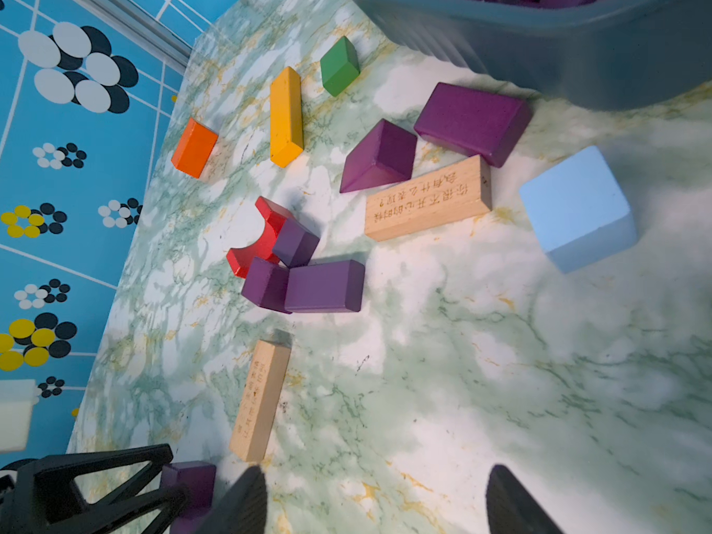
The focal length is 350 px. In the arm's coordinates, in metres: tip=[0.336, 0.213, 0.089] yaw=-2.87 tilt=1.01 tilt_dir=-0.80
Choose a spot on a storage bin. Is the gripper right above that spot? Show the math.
Storage bin: at (578, 48)
Spot straight below the gripper: (478, 466)
Gap right in the picture ~ 0.070 m
Gap up in the picture ~ 0.125 m
Picture right, in the arm's axes = (cos(yaw), sin(yaw)) = (cos(-2.87), sin(-2.87)) = (-0.963, -0.268)
Picture up, in the arm's axes = (-sin(yaw), cos(yaw)) = (0.268, -0.963)
Move = gap right * picture right + gap up * picture up = 0.070 * (-0.963, -0.268) + 0.125 * (0.268, -0.963) = (-0.034, -0.139) m
Goal = tip + move = (0.336, 0.213) + (-0.034, -0.139) = (0.302, 0.074) m
Length of the move = sqrt((-0.034)**2 + (-0.139)**2) = 0.143 m
Lined up (within 0.02 m)? 0.143 >= 0.02, so no
